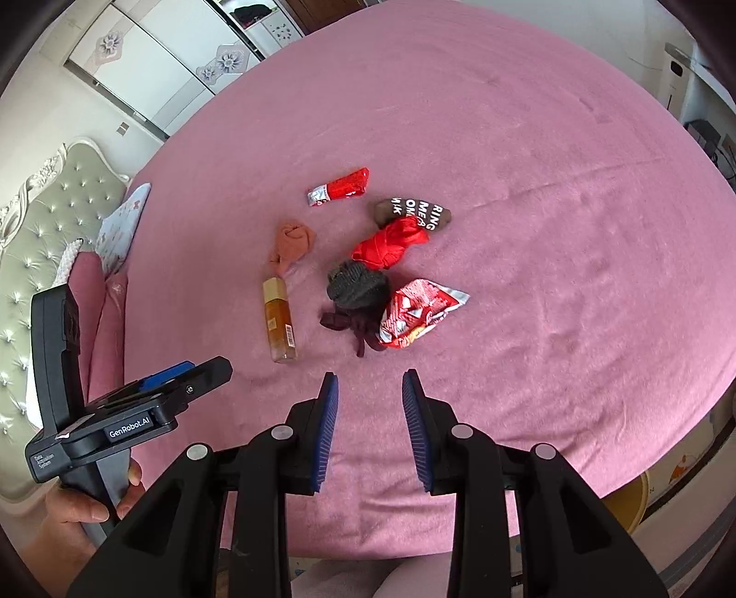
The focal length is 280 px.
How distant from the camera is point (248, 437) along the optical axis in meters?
0.356

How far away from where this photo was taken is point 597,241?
23.8 cm

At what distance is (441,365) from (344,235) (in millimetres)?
217

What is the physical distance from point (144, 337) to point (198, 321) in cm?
29.1

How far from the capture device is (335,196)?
0.394 meters

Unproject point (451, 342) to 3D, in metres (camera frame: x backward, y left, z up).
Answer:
(-0.285, -0.089, -0.034)

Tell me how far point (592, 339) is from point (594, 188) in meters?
0.198

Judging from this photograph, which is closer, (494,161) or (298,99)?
(494,161)

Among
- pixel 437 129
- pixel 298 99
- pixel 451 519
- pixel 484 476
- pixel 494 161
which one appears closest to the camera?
pixel 484 476

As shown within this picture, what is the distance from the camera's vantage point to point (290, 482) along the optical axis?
6.6 centimetres

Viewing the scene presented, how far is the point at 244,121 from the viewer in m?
0.687

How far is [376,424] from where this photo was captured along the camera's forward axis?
11.35 inches

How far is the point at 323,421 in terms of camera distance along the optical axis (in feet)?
0.291

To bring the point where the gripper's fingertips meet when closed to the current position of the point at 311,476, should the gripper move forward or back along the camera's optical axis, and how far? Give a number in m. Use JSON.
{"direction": "back", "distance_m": 0.063}

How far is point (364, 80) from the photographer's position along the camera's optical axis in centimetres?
50.0

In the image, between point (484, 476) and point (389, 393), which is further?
point (389, 393)

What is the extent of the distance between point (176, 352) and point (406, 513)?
0.524 m

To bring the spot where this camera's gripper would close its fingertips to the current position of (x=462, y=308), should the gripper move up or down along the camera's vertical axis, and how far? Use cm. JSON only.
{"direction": "up", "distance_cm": 3.8}

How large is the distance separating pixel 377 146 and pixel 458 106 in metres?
0.162

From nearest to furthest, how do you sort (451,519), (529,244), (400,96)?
(451,519) < (529,244) < (400,96)

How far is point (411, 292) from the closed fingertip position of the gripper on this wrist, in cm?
16.7

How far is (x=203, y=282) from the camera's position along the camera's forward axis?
0.506m

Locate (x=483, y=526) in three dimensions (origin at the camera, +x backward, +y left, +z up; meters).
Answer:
(-0.044, -0.026, -0.047)

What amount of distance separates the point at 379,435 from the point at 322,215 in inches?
12.45

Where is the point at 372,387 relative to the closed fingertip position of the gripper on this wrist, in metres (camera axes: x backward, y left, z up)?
(-0.175, -0.007, -0.048)

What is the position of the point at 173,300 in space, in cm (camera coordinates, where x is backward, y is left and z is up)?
(-54.8, 44.5, 2.1)

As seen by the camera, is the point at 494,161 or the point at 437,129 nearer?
the point at 494,161
